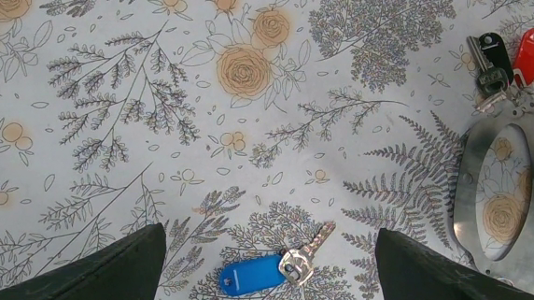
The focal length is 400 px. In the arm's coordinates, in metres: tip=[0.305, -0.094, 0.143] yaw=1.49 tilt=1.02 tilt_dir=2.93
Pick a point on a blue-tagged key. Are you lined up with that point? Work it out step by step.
Blue-tagged key: at (257, 274)
Spot straight below the gripper: (233, 241)
Offset right in the image ≈ 0.016 m
Offset up in the image ≈ -0.023 m
Image right, in the arm's axes = (cos(yaw), sin(yaw)) = (cos(1.49), sin(1.49)) = (0.081, 0.997)
Image up, in the arm's axes = (-sin(yaw), cos(yaw)) = (-0.997, 0.081)
Move = offset right × image right + offset up × image up = 0.016 × (0.081, 0.997) + (-0.023) × (-0.997, 0.081) = (0.024, 0.014) m
Target = tip + move = (0.305, -0.094) + (0.024, 0.014) = (0.329, -0.080) m
Distance to move = √(0.024² + 0.014²) = 0.028 m
Lined up (within 0.02 m)? 0.028 ≥ 0.02, so no
